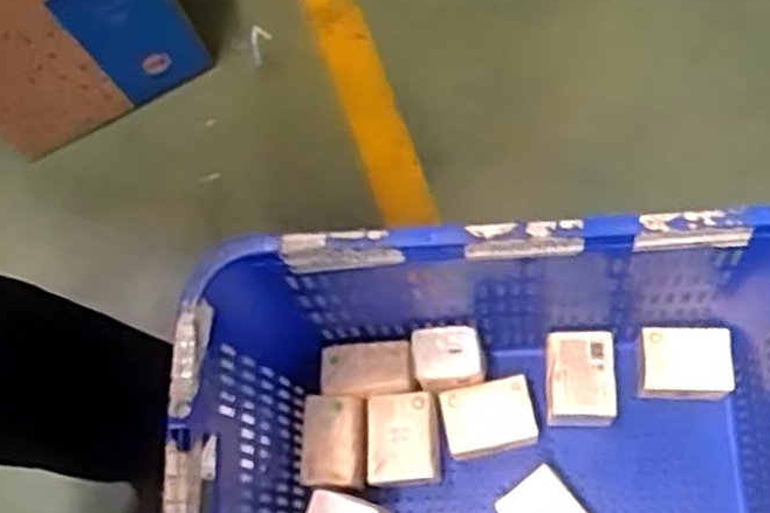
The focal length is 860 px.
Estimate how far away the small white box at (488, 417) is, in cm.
118.5
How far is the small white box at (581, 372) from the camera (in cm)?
120.2
